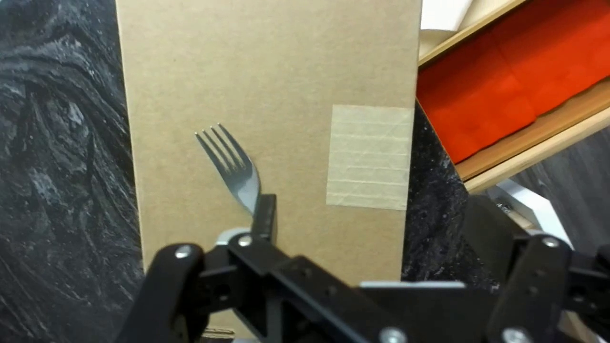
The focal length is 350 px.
<question>Find the cardboard box. Give the pixel, then the depth in inches. Write "absent" for anything that's not in the picture.</question>
<answer>column 286, row 72, 10in</answer>
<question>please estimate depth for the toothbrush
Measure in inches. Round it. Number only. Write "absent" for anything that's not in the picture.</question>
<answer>absent</answer>
<question>Where in the image can you see a fork? Write "absent" for anything that's not in the picture.</question>
<answer>column 243, row 183</answer>
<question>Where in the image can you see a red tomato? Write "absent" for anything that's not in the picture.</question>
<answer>absent</answer>
